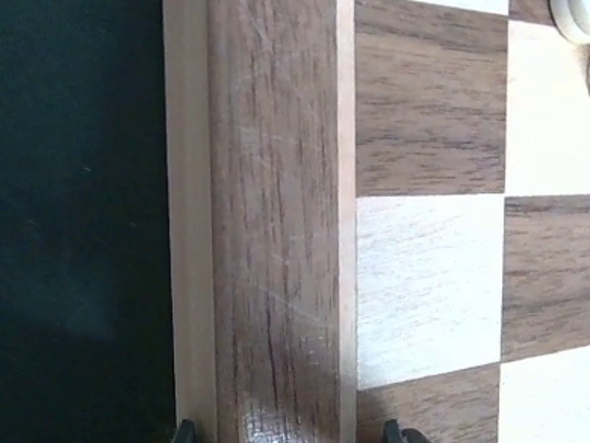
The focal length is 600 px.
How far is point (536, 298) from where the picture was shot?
10.5 cm

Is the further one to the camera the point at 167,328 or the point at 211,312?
the point at 167,328

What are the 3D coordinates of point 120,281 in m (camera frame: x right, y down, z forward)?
(-0.030, 0.010, 0.099)

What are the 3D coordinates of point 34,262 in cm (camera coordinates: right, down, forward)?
(-4.1, 0.7, 9.3)

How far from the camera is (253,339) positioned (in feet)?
0.251

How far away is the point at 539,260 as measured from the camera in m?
0.105

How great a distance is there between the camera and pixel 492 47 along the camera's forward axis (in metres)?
0.098

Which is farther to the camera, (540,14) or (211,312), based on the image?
(540,14)

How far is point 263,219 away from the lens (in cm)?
7.6

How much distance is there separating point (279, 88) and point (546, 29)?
54 millimetres

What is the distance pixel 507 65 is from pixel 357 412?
6.1 centimetres

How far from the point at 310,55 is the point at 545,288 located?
0.200 ft

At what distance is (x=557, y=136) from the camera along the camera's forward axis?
10.5 centimetres

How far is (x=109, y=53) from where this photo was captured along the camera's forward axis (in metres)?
0.098

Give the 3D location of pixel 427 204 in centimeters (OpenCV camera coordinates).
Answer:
(2.0, -0.2, 9.2)

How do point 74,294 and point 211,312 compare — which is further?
point 74,294

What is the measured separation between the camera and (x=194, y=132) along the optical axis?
0.077 m

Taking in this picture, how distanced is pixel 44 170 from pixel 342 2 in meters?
0.052

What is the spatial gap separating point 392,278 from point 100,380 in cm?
5.2

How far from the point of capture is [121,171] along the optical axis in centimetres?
9.9

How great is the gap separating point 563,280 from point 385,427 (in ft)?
0.149
